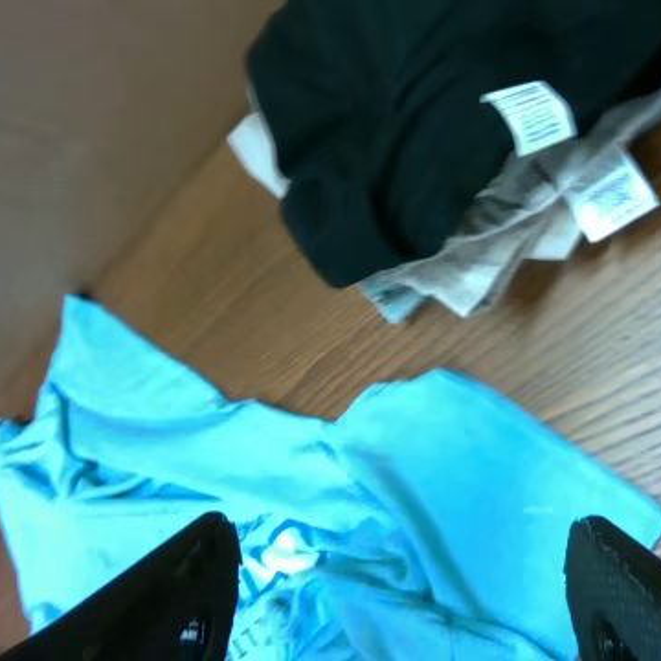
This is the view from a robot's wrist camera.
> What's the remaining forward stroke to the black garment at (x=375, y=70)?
28.6 centimetres ahead.
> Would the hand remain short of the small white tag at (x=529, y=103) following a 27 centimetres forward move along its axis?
No
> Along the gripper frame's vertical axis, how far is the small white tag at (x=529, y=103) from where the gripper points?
It's 5.3 centimetres up.
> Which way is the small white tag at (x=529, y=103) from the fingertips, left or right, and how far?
From here, 5.2 centimetres to the right.
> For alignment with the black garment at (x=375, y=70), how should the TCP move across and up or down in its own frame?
You'd move 1.6 centimetres to the left and 6.4 centimetres up.
